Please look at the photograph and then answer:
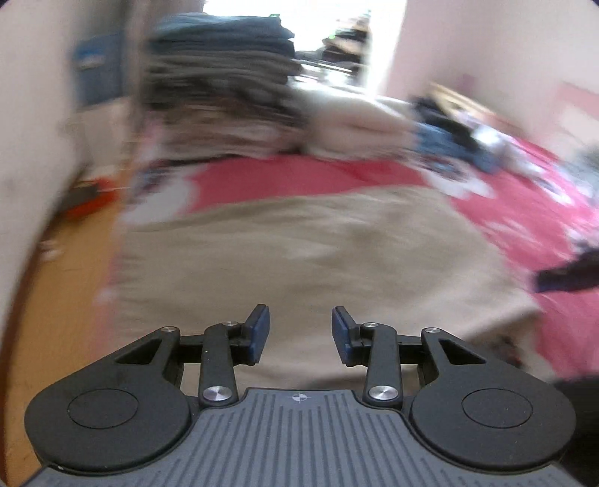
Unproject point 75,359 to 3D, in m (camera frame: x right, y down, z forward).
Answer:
(-0.622, 0.311, 0.545)

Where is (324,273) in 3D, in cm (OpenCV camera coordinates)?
(2.1, 2.3, 24.4)

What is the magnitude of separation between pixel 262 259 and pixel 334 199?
11.9 centimetres

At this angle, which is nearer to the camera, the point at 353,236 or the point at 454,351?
the point at 454,351

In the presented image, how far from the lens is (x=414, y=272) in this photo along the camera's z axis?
263 mm

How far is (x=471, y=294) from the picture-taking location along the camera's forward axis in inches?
9.81

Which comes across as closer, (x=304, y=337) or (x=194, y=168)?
(x=304, y=337)

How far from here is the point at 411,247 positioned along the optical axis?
0.285 metres

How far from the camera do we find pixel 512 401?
0.048m

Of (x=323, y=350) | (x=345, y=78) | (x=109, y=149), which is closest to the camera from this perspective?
(x=323, y=350)

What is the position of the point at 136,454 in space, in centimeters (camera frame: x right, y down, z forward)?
(-3.3, 4.2, 3.8)

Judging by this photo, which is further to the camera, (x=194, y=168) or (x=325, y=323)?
(x=194, y=168)

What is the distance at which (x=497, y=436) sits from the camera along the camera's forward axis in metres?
0.040

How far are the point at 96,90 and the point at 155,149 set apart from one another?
111.3 cm

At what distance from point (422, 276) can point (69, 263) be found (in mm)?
1073

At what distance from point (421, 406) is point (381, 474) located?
0.022 m

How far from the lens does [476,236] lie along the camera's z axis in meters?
0.319

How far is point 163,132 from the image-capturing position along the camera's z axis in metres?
0.343

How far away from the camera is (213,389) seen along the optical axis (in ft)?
0.208

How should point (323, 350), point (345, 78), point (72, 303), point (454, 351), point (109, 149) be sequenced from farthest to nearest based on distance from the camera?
point (345, 78), point (109, 149), point (72, 303), point (323, 350), point (454, 351)

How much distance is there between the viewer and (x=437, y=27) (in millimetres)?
1291

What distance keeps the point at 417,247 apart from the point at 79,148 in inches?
62.57

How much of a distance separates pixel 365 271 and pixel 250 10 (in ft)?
8.150
